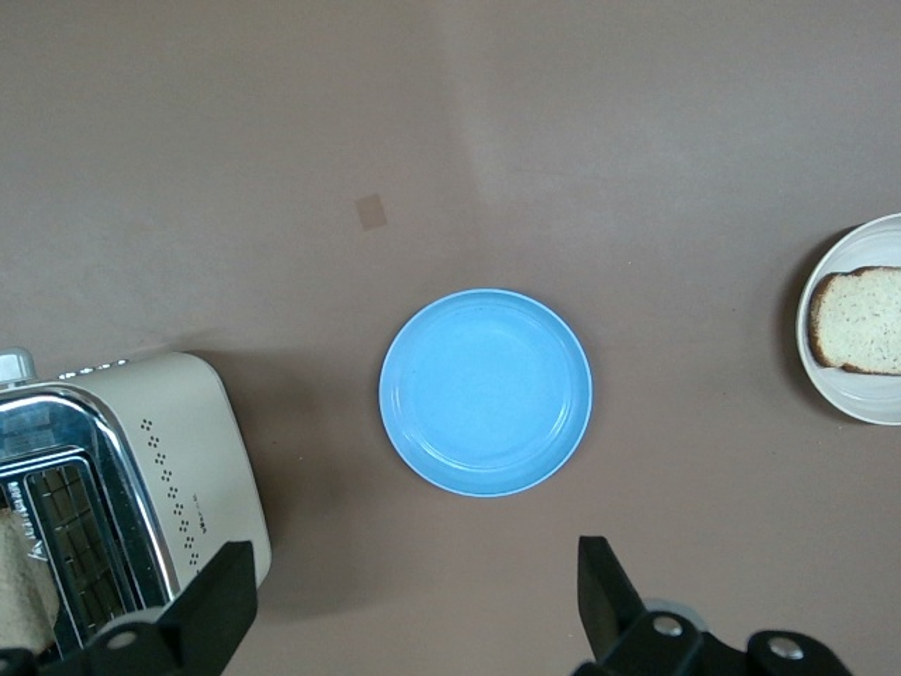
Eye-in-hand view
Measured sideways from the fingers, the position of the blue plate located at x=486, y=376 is 0.040m to the right.
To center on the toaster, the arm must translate left.
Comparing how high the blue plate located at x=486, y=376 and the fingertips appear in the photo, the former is higher.
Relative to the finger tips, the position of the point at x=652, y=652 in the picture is lower.
